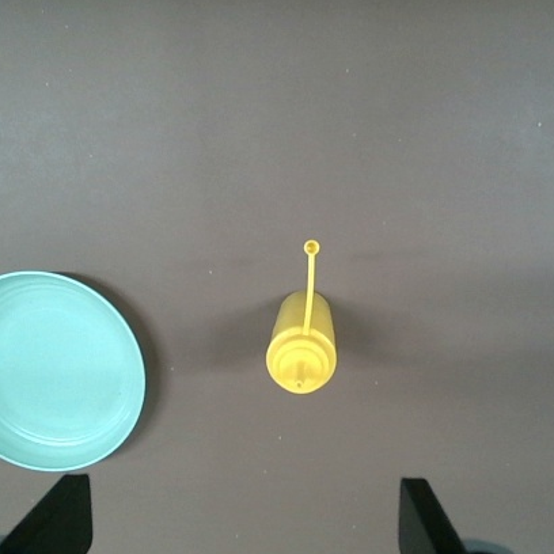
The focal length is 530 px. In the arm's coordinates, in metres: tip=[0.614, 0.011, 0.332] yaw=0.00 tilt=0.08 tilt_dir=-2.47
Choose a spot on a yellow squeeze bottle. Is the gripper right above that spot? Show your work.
Yellow squeeze bottle: pixel (300, 356)
Where the gripper would land: (282, 340)
Offset right in the image ≈ 0.012 m
Offset up in the image ≈ -0.009 m
Image right, in the arm's axes = (cos(yaw), sin(yaw)) = (cos(0.00), sin(0.00)) = (1.000, 0.000)
Image up, in the arm's axes = (-sin(yaw), cos(yaw)) = (0.000, 1.000)
Move = offset right × image right + offset up × image up = 0.012 × (1.000, 0.000) + (-0.009) × (0.000, 1.000) = (0.012, -0.009) m
New position = tip + move = (0.614, 0.011) + (0.012, -0.009) = (0.626, 0.002) m
Length of the move = √(0.012² + (-0.009)²) = 0.015 m
Lined up (within 0.02 m)? 0.015 < 0.02, so yes
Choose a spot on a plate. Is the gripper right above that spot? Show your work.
Plate: pixel (41, 360)
Where the gripper would land: (282, 340)
Offset right in the image ≈ -0.245 m
Offset up in the image ≈ -0.056 m
Image right, in the arm's axes = (cos(yaw), sin(yaw)) = (cos(0.00), sin(0.00)) = (1.000, 0.000)
Image up, in the arm's axes = (-sin(yaw), cos(yaw)) = (0.000, 1.000)
Move = offset right × image right + offset up × image up = -0.245 × (1.000, 0.000) + (-0.056) × (0.000, 1.000) = (-0.245, -0.056) m
New position = tip + move = (0.614, 0.011) + (-0.245, -0.056) = (0.369, -0.045) m
Length of the move = √((-0.245)² + (-0.056)²) = 0.251 m
Lined up (within 0.02 m)? 0.251 ≥ 0.02, so no
